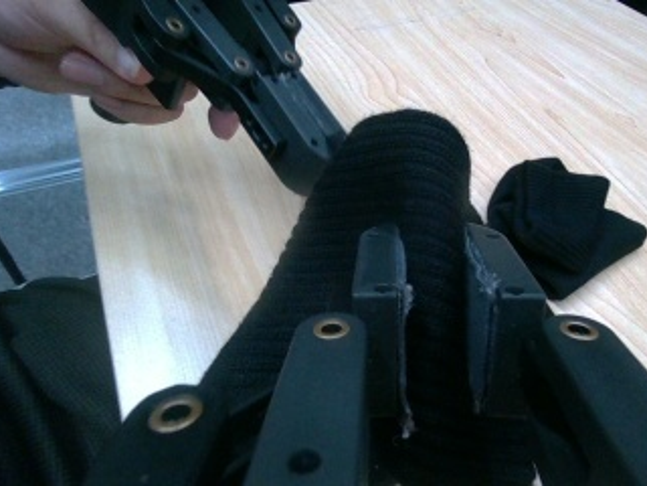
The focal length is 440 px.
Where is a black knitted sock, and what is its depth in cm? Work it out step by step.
Position in the image: (573, 237)
Opposite edges: (518, 165), (601, 270)
Span in the image = √((601 − 518)² + (270 − 165)²) = 134 px
Actual span ≈ 8.1 cm
Distance = focal length × actual span / span in the image = 440 × 8.1 / 134 = 26.6 cm
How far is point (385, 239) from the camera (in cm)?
9.2
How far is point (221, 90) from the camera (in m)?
0.154
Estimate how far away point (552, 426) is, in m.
0.064
